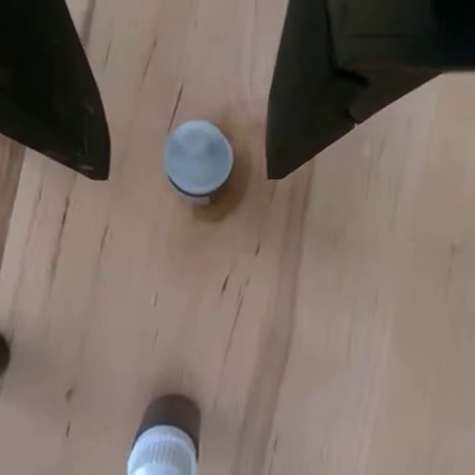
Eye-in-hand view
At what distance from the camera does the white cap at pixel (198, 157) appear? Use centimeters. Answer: ~11.1 centimeters
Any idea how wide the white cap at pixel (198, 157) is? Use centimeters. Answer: ~1.9 centimeters
